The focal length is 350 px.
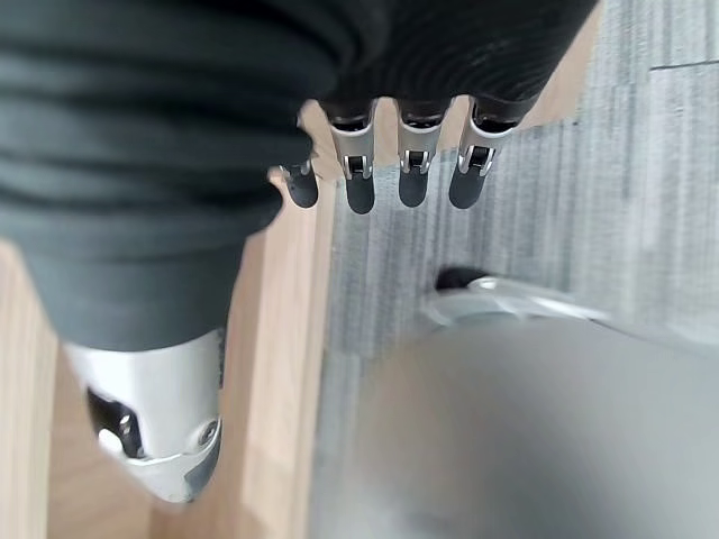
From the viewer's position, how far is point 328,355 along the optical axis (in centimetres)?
67.1

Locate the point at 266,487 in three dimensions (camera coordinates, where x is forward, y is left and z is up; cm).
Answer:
(63.5, 14.1, -37.4)

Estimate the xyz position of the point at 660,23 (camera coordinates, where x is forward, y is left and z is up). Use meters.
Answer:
(0.506, -0.468, 0.385)

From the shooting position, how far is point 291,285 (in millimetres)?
644

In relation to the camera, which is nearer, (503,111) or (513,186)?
(503,111)

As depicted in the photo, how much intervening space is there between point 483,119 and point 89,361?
132 millimetres

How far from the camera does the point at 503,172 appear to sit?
57.6cm

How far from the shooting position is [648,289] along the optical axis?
19.54 inches

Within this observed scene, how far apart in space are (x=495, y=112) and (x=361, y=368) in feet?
1.881

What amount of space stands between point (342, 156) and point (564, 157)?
0.552 metres

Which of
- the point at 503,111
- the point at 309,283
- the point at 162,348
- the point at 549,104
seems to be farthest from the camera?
the point at 309,283

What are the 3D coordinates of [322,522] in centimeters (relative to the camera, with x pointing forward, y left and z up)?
(64.6, 4.0, -44.5)

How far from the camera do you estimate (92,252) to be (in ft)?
0.160

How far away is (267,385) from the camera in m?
0.651

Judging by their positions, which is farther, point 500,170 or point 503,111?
point 500,170

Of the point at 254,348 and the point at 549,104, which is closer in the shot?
the point at 549,104

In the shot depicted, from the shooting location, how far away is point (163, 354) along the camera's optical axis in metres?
0.063

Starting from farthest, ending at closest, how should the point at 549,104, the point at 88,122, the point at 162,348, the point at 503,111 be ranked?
1. the point at 549,104
2. the point at 503,111
3. the point at 162,348
4. the point at 88,122

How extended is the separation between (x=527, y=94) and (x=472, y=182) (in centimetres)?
7.4

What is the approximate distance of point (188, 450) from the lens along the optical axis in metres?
0.080

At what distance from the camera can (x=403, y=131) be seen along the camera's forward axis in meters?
0.143

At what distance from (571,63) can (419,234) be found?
0.301 metres

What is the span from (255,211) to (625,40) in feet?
2.396
